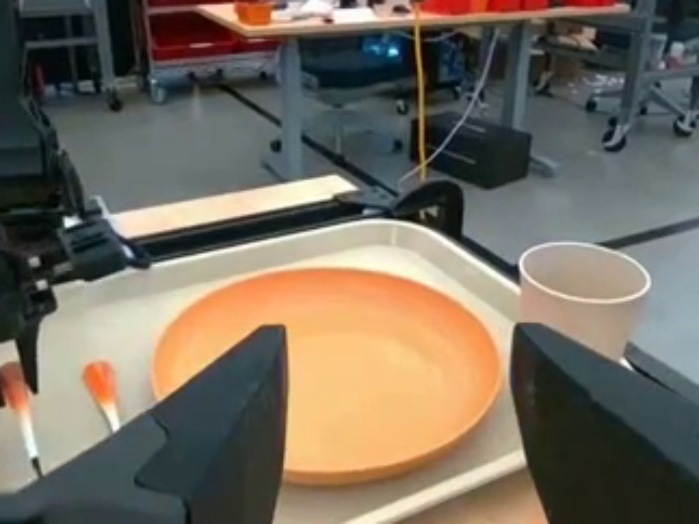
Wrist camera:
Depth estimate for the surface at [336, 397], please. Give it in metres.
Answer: 0.493 m.
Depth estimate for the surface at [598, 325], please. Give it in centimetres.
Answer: 43.2 cm.
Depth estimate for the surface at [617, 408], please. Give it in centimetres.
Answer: 7.7 cm.
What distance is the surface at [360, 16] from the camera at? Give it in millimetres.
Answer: 2484 mm.
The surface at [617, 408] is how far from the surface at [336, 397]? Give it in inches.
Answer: 16.8 in.
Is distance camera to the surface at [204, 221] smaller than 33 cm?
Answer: Nope.
